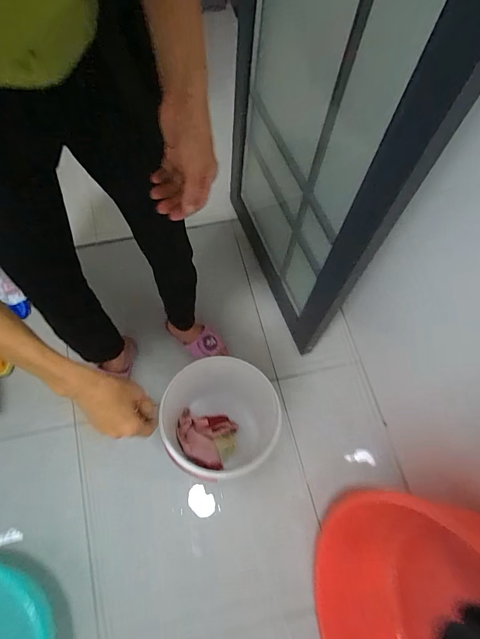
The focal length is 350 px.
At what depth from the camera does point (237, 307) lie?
3.723 ft

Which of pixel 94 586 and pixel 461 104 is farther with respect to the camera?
pixel 94 586

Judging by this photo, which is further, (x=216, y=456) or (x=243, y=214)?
(x=243, y=214)

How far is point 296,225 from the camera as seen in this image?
2.985 feet

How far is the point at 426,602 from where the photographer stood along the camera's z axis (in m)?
0.759

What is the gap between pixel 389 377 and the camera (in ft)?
3.273

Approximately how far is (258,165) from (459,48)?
2.153 ft

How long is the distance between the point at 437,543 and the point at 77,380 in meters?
0.923

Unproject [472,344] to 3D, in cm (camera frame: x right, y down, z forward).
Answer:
(42.2, 5.7, 66.5)

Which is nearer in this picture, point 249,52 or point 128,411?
point 128,411

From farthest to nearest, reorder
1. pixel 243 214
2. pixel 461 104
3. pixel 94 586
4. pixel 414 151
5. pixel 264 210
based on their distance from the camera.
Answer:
pixel 243 214 > pixel 264 210 > pixel 94 586 > pixel 414 151 > pixel 461 104

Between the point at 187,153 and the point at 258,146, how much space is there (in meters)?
0.634

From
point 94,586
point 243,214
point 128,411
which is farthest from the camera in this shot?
point 243,214

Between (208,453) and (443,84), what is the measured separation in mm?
786

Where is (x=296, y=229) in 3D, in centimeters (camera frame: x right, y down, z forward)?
(13.2, -20.1, 91.5)

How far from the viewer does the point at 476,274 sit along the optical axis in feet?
2.061

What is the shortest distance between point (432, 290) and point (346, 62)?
0.427m

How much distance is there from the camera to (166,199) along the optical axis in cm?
50.0

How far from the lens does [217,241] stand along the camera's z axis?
1.213m

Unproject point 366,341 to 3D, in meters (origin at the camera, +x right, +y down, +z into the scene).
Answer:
(0.368, 0.081, 1.063)

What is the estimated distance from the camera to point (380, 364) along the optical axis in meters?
1.027

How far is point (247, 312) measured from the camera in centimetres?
113.5

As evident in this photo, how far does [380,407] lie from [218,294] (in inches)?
23.48
